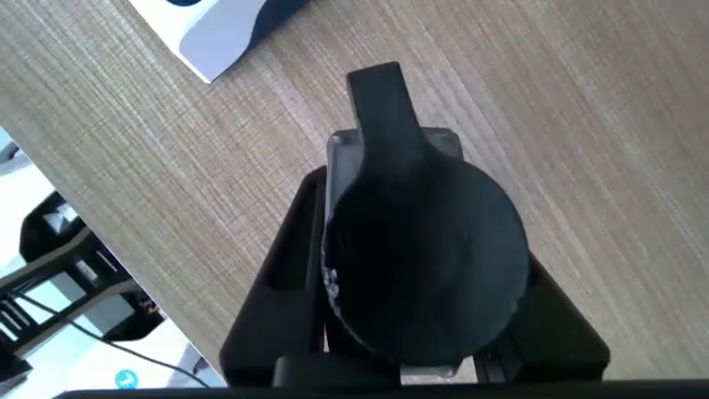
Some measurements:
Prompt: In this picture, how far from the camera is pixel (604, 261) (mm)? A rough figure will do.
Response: approx. 199 mm

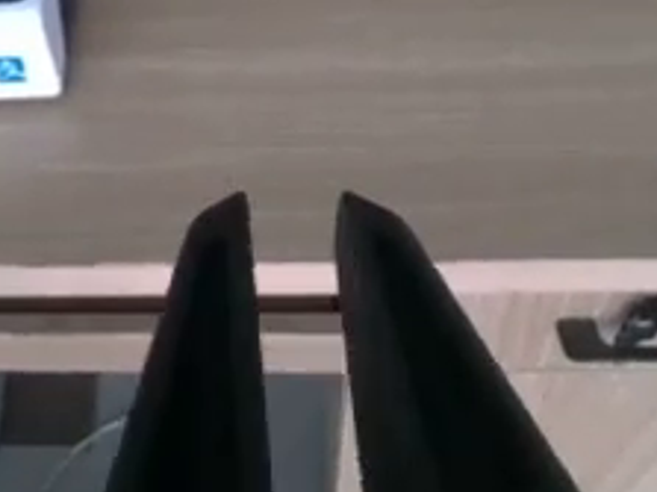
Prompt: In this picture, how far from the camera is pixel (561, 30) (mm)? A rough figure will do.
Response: approx. 546 mm

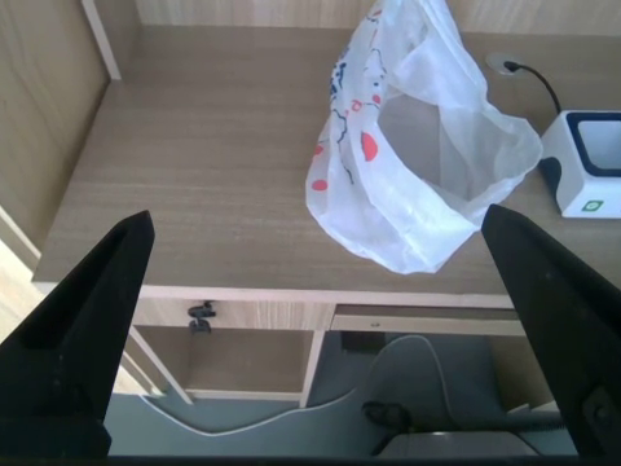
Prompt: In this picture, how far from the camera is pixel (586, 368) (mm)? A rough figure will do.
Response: approx. 90 mm

